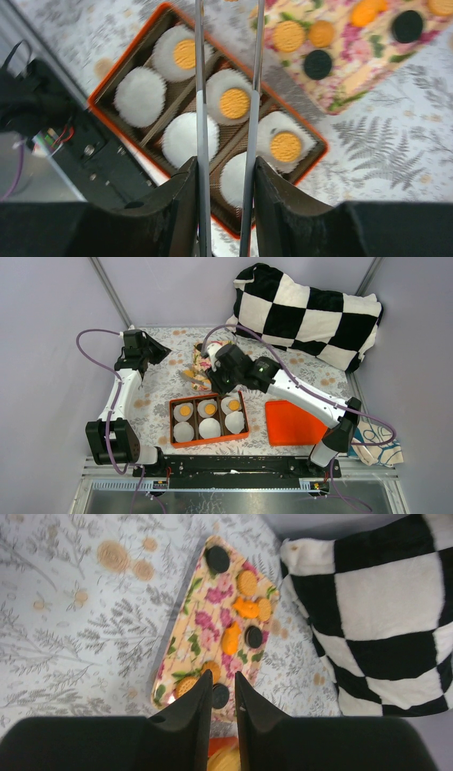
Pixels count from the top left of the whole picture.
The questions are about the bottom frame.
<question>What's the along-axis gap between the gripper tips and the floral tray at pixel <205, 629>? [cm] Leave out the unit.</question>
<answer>19.3</answer>
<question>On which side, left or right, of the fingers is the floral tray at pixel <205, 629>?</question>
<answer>left</answer>
